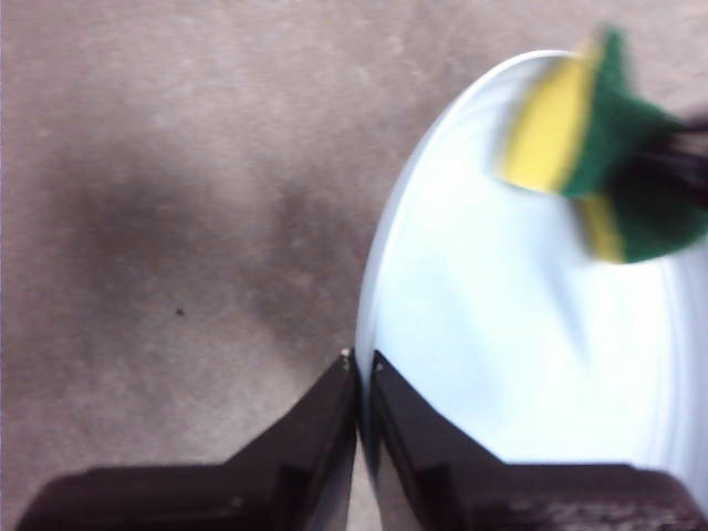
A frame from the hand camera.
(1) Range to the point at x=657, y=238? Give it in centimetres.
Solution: About 20cm from the camera.
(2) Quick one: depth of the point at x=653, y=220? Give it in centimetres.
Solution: Close to 20cm.
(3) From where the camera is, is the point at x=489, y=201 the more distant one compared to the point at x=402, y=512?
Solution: yes
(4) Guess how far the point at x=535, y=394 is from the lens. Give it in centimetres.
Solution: It's about 17cm away.
